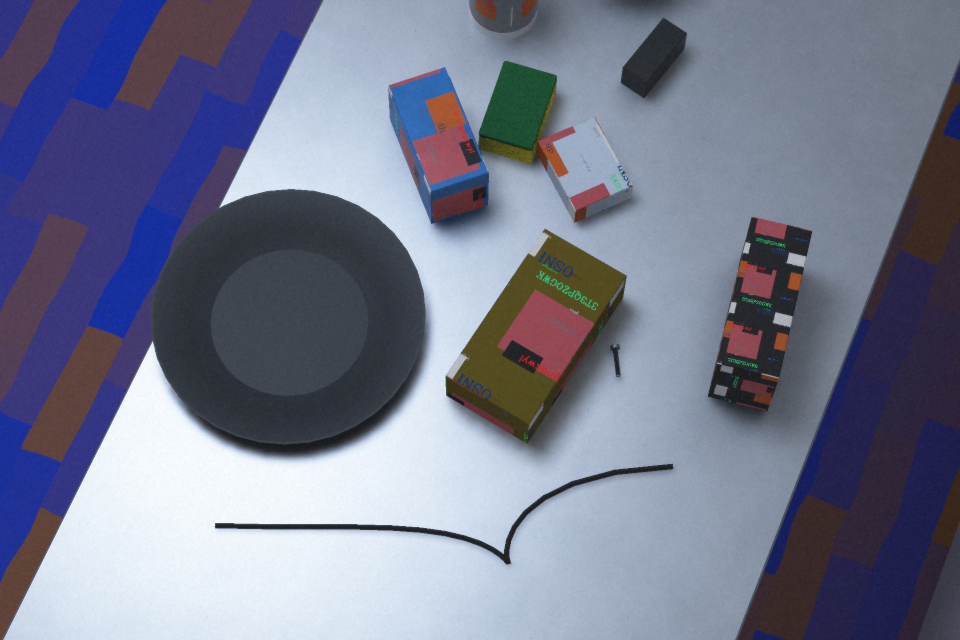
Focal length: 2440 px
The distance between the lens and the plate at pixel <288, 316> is 7.7 ft.
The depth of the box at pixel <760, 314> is 7.5 ft.
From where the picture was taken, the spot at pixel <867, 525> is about 9.9 ft away.
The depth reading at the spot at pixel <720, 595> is 7.4 ft.
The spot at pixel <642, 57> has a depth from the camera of 8.0 ft.
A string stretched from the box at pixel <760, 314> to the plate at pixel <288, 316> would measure 1.5 ft.
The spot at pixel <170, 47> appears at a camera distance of 10.6 ft.
